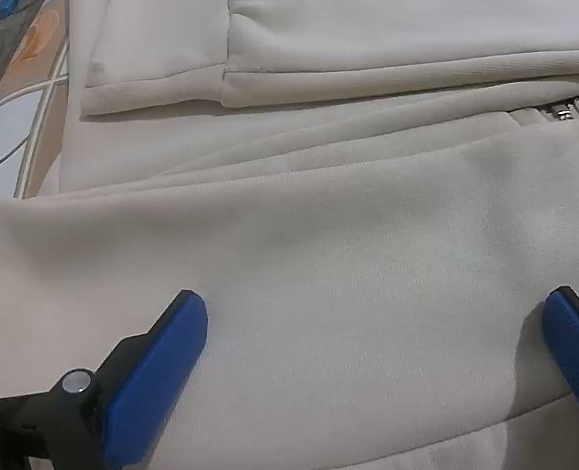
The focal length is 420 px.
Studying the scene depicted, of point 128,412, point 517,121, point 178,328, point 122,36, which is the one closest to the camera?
point 128,412

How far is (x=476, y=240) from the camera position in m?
0.115

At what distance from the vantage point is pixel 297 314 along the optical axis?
4.65 inches

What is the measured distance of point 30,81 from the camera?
0.198 m

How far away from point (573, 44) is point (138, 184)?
6.77 inches

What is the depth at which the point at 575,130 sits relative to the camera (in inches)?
4.65

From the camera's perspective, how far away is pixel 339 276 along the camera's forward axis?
12.0cm

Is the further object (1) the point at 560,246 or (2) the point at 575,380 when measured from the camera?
(1) the point at 560,246

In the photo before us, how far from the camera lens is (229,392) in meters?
0.114

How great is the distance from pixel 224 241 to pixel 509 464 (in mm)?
106

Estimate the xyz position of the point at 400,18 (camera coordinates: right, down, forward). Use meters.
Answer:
(0.044, -0.090, 0.155)

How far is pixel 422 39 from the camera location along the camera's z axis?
14.3cm

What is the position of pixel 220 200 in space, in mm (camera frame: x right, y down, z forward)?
(-22, -11, 131)

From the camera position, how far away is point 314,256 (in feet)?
0.406

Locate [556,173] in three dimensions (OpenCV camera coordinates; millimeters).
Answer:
(85, -18, 115)

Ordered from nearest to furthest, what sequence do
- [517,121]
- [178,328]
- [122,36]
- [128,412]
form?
[128,412]
[178,328]
[517,121]
[122,36]

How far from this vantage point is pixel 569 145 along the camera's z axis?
11.7 cm

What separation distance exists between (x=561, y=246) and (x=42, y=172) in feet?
0.673

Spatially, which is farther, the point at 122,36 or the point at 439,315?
the point at 122,36

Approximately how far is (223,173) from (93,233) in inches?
2.03

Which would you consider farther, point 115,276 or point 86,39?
point 86,39

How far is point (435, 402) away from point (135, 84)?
14.9cm

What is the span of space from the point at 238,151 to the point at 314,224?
0.040 meters
